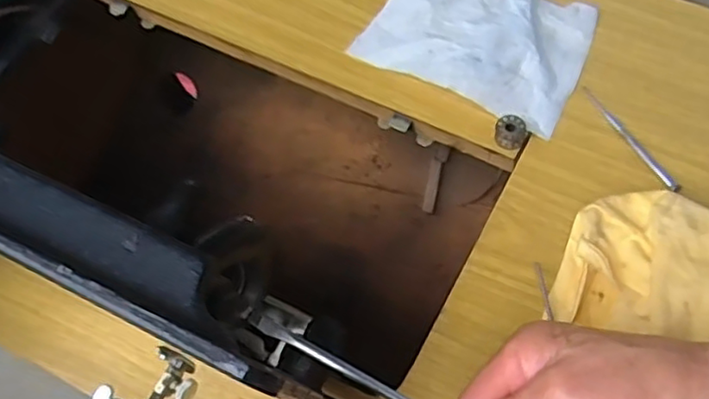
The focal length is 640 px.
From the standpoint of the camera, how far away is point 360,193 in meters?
0.642

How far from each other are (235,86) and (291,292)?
220mm

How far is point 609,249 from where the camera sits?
14.31 inches

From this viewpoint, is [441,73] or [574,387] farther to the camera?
[441,73]

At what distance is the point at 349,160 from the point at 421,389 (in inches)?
12.50

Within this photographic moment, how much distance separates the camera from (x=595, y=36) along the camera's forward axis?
45.6cm

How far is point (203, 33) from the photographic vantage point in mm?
525

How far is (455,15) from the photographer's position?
0.477 meters

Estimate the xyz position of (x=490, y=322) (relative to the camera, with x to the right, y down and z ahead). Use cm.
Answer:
(8.3, 7.4, 37.8)

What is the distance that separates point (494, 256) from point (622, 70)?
16.6cm

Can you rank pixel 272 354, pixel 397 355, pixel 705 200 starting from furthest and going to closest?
pixel 397 355, pixel 705 200, pixel 272 354

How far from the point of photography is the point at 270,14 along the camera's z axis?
1.705ft

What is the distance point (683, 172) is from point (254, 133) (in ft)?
1.416

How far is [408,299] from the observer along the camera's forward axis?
0.612m

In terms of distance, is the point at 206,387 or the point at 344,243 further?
the point at 344,243

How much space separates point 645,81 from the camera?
0.433m

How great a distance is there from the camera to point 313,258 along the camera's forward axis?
64.8 cm

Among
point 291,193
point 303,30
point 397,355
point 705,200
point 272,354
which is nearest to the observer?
point 272,354

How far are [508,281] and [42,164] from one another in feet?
1.641

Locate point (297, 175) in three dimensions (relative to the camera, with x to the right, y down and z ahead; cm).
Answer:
(-5.4, -2.2, 67.1)

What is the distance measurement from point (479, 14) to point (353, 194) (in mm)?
234

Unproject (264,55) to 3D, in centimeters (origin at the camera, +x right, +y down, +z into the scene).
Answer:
(-6.4, -10.5, 50.5)

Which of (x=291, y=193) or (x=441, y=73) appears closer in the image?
(x=441, y=73)
